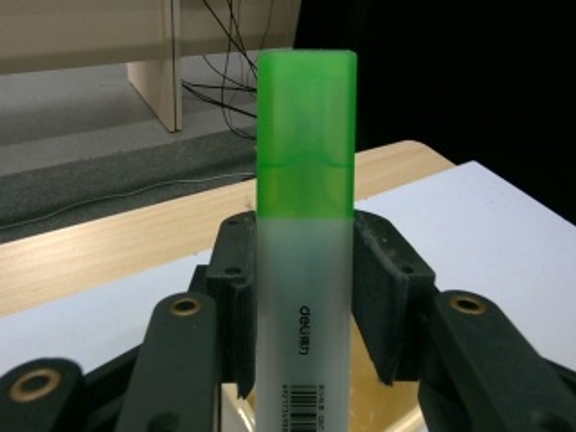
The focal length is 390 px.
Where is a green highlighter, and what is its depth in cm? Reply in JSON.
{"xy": [308, 76], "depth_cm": 8.1}
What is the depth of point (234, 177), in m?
1.567
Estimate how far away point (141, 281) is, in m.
0.316
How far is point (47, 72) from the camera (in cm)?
203.8
